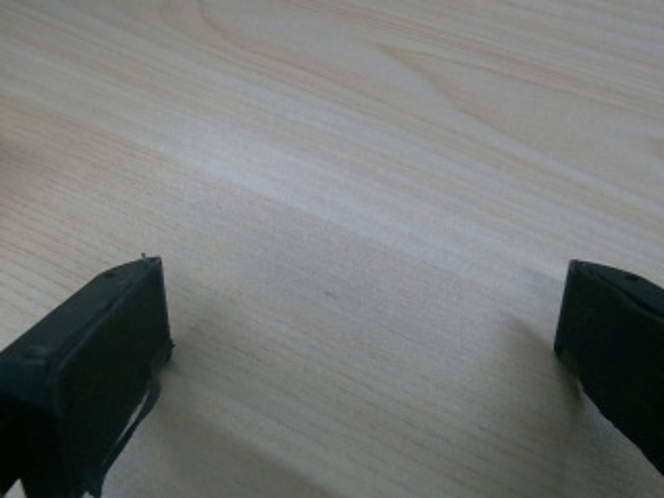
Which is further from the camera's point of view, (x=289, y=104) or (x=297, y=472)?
(x=289, y=104)

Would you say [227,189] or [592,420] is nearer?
[592,420]

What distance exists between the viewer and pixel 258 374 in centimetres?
9.8

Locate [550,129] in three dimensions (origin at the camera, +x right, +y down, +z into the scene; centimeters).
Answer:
(6.5, -3.5, 13.5)

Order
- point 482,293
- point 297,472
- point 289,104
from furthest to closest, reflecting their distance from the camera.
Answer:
point 289,104
point 482,293
point 297,472

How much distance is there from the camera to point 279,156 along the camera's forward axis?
0.127m

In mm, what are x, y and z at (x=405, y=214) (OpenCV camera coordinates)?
(19, -9, 119)

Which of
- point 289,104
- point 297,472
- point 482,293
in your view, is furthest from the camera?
point 289,104

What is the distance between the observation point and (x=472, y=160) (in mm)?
128

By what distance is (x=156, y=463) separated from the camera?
89mm

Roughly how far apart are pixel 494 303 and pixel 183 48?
12.4 centimetres

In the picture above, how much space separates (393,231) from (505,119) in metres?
0.054

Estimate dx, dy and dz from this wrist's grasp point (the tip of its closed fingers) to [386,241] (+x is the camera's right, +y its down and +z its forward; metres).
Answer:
(0.008, -0.010, 0.003)

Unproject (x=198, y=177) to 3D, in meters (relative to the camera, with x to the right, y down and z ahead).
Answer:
(-0.037, -0.020, 0.123)

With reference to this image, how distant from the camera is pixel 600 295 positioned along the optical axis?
80 mm

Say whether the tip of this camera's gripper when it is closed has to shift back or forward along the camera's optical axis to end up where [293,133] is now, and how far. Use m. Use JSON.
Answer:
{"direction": "forward", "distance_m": 0.018}

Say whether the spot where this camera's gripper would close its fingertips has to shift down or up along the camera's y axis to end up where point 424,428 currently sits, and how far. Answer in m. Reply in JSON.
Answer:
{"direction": "down", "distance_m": 0.029}

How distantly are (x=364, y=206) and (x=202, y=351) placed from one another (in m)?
0.055

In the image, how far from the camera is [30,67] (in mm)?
141

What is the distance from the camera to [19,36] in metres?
0.149

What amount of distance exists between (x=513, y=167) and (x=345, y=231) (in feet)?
0.172

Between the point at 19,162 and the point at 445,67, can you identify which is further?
the point at 445,67

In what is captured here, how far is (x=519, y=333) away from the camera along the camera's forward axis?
105 mm

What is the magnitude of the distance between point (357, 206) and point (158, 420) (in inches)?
2.73

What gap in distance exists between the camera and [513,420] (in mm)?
96

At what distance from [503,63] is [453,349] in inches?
3.90

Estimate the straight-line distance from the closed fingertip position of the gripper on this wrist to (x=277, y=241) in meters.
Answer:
0.023
